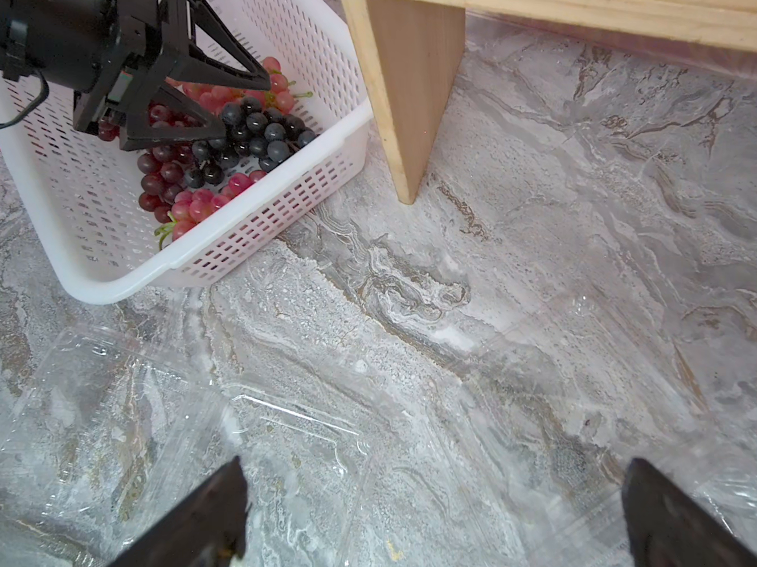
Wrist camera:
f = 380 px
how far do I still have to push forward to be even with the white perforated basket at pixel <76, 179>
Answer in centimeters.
25.5 cm
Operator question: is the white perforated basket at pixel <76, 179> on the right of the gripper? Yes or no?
No
